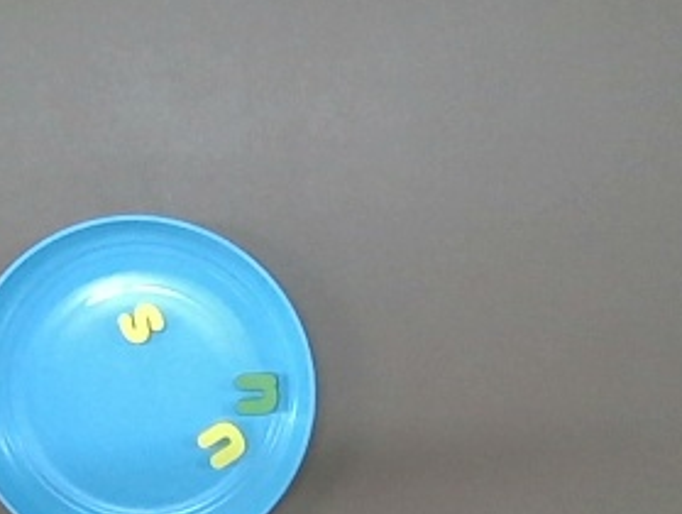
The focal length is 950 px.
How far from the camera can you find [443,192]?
0.56m

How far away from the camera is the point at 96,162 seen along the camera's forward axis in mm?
535

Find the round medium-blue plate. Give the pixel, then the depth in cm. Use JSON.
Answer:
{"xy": [62, 427], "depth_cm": 52.3}

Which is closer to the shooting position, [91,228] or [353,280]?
[91,228]

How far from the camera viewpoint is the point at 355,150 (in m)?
0.55

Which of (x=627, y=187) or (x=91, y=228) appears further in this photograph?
(x=627, y=187)

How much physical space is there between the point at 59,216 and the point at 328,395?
0.606ft

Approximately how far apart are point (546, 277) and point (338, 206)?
0.415ft

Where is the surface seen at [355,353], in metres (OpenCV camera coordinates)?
(0.008, 0.056, 0.550)

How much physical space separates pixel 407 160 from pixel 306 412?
0.15 metres

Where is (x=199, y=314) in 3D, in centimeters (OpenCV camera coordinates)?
(-8.1, 3.3, 53.3)

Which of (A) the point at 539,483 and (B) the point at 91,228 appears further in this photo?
(A) the point at 539,483

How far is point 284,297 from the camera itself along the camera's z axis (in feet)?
1.70

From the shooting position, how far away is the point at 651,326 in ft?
1.87

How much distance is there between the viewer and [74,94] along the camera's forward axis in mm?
534

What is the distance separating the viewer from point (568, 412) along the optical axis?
56.4 cm

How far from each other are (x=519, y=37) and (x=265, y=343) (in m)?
0.22

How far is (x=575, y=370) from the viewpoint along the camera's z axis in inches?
22.22
